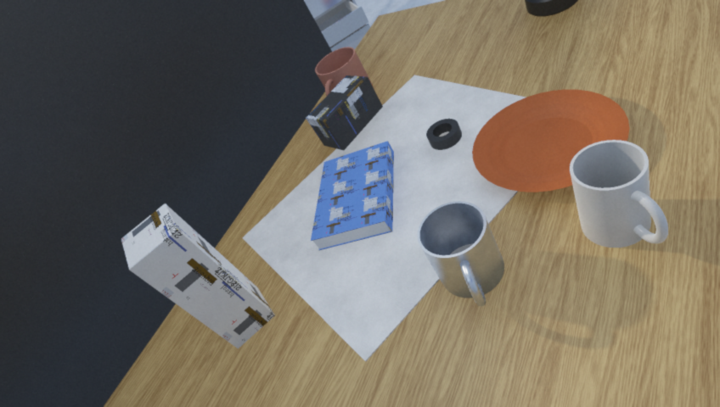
[request] Judging from the image, how far is the surface at column 201, row 287 from the box at column 195, row 276 (cm)? Just the number.
[reply] 1.8
[request] Judging from the image, how far is the plate at column 545, row 138 from the surface at column 565, row 224 (cm)? Just the number.
[reply] 15.3
[request] Judging from the image, how far is the surface at column 312, row 353 from the surface at column 486, row 273 (cm)? Just the number.
[reply] 24.7
[request] Judging from the image, how far is the surface at column 413, row 397 from the surface at column 627, row 164 (cm)? Just the number.
[reply] 34.0
